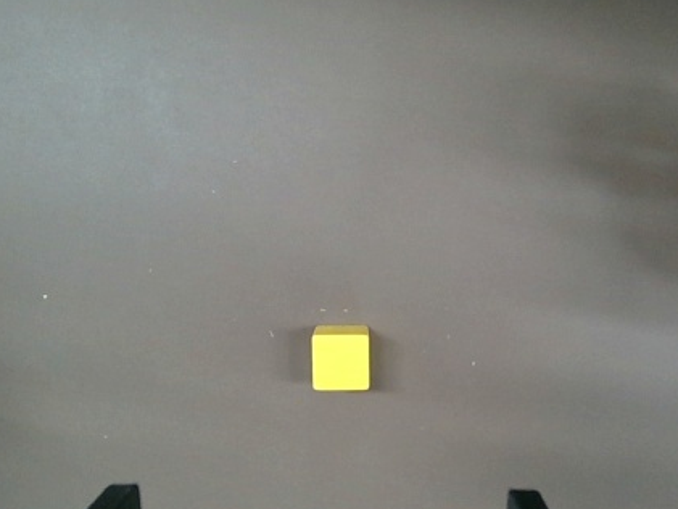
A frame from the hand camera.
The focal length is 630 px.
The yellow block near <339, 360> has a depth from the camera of 539 mm.
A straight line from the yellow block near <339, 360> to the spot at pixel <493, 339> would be 151 mm long.
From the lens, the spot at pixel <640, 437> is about 574 mm away.
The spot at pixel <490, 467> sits 586 mm from the camera.
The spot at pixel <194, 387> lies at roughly 601 mm from the camera.
